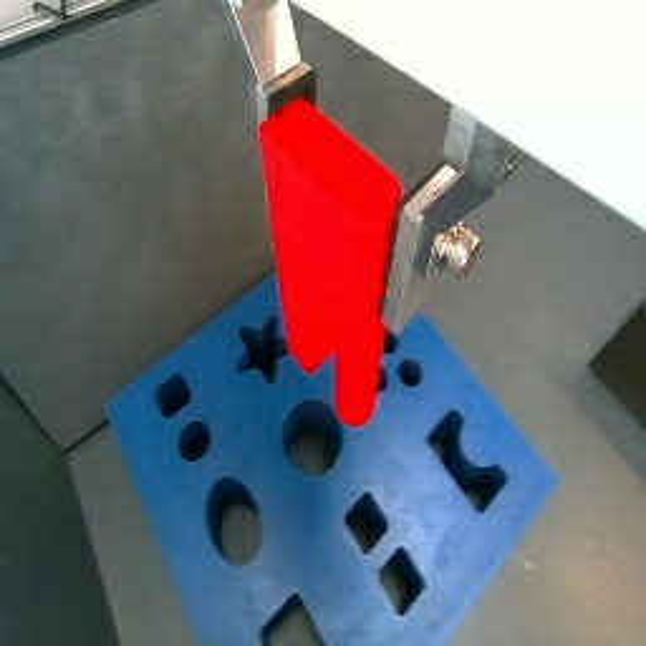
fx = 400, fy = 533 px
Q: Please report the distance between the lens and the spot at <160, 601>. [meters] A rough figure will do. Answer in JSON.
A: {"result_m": 0.28}
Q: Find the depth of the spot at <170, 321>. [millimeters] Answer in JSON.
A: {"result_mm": 340}
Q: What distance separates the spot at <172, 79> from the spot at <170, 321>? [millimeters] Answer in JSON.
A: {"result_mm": 149}
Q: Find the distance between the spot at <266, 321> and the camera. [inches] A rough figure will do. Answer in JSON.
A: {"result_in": 13}
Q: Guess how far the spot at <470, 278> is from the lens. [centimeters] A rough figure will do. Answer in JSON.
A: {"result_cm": 40}
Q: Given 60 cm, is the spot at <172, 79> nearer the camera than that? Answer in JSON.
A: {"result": true}
